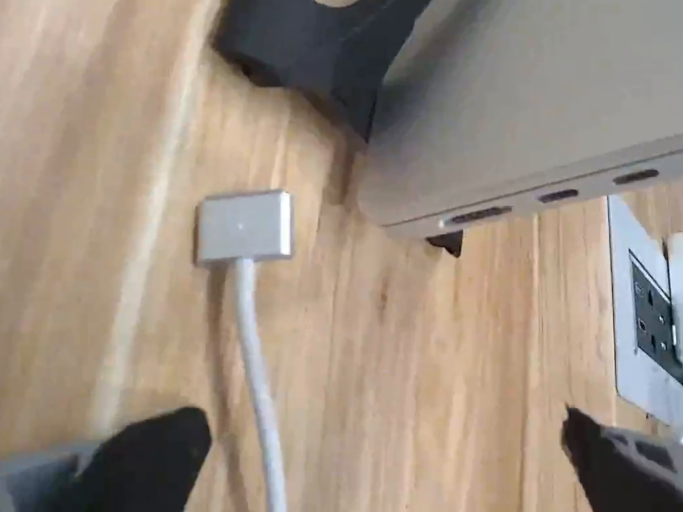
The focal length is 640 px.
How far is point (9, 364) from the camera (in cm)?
9.2
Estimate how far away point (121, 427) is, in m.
0.106
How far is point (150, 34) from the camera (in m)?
0.123
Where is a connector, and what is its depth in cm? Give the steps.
Location: (246, 225)
Edges: (197, 232), (291, 223)
Apparent size = sqrt((291 - 197)^2 + (232 - 223)^2) = 94 px
Real size: about 1.9 cm
Distance from the camera = focal length * real size / apparent size = 640 * 1.9 / 94 = 12.9 cm
